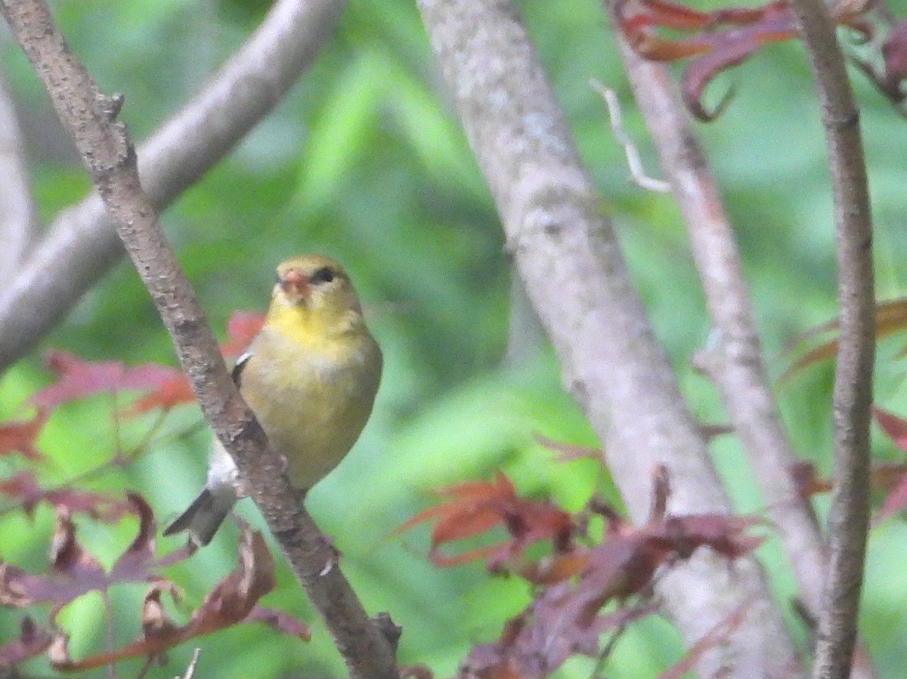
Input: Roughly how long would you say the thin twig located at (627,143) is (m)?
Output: 0.048 m
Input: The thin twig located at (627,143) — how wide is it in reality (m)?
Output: 0.004 m
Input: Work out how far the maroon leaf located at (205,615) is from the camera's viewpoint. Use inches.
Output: 22.6 in
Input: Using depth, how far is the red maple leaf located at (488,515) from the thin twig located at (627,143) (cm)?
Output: 18.6 cm
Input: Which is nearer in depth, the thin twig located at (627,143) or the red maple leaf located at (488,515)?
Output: the red maple leaf
